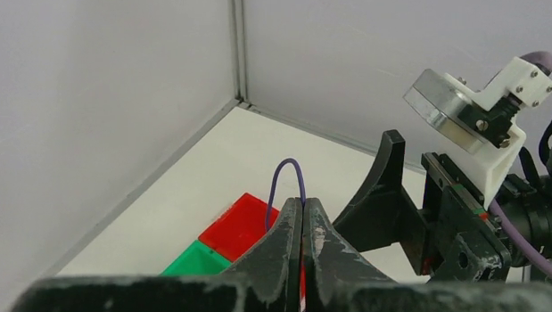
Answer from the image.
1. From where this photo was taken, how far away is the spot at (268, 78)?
~97.1cm.
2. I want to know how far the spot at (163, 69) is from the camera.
~75.7cm.
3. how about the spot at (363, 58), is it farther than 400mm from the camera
Yes.
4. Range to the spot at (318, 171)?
~82.3cm.
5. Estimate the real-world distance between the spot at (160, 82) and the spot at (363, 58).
~41.6cm.
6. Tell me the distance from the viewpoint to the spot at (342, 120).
~94.1cm.
